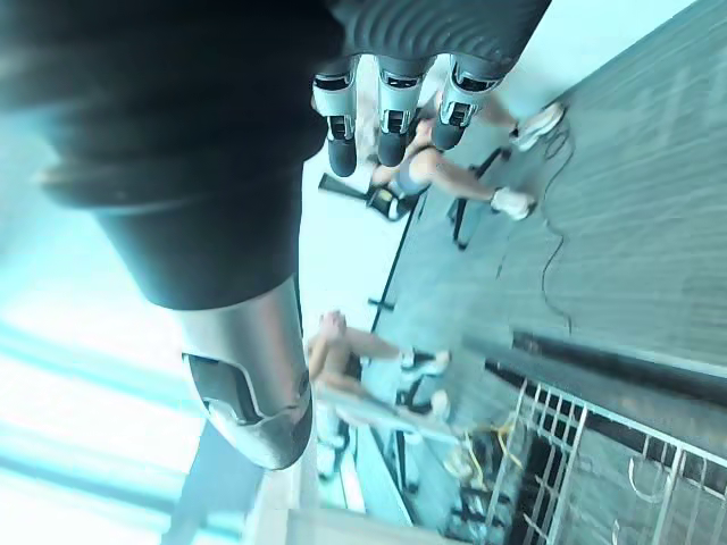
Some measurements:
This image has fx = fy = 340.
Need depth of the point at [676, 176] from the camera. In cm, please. I'd say 95 centimeters.
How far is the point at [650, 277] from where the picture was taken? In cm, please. About 93 centimeters from the camera.
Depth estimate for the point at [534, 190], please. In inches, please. I'd estimate 57 inches.
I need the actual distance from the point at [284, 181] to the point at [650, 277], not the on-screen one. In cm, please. It comes to 120 centimeters.
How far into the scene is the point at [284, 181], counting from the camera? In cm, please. It's 7 centimeters away.
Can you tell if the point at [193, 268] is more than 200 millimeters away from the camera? Nope
